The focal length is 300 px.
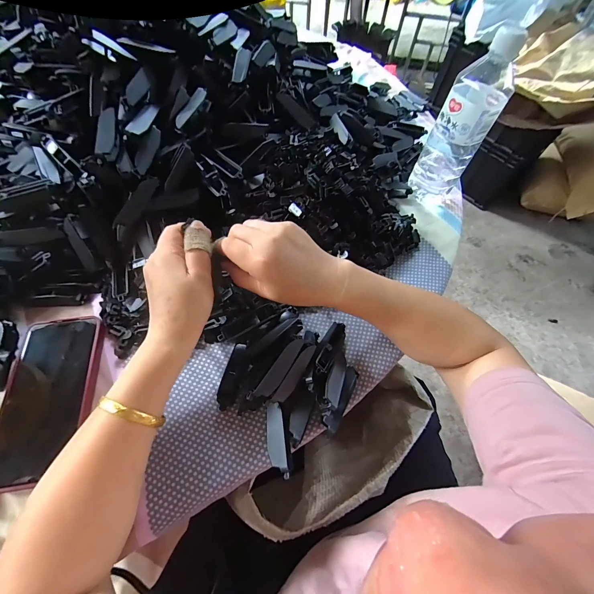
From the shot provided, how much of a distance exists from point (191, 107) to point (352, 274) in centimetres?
30.2

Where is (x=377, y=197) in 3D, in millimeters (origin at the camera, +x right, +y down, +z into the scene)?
(111, -138, 409)

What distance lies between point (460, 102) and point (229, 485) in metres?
0.502

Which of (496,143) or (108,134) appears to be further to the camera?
(496,143)

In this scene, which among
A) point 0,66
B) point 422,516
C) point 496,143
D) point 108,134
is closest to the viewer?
point 422,516

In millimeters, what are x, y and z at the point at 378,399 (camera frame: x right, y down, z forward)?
(177, 222, 639)

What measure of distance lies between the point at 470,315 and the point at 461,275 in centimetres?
130.7

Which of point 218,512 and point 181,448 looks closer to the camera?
point 181,448

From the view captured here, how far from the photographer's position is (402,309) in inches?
11.37

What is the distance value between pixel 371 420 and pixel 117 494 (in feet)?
1.579

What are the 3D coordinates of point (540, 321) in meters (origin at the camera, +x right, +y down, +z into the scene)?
(1.110, 0.113, 1.348)

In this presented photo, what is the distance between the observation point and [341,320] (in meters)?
0.361

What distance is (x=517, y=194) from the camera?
1746 millimetres

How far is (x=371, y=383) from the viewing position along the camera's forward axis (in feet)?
1.080

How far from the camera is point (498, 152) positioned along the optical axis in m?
1.525

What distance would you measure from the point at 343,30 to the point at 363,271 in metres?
2.610

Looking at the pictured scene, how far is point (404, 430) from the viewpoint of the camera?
0.526 meters

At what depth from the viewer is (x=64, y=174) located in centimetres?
36.4

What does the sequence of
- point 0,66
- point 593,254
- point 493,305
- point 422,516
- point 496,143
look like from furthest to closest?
point 593,254 → point 496,143 → point 493,305 → point 0,66 → point 422,516

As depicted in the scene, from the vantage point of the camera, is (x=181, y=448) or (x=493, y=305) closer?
(x=181, y=448)

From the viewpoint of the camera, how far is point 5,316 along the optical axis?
33.0 cm

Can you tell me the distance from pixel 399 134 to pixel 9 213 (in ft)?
1.906

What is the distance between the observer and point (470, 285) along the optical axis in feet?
4.757
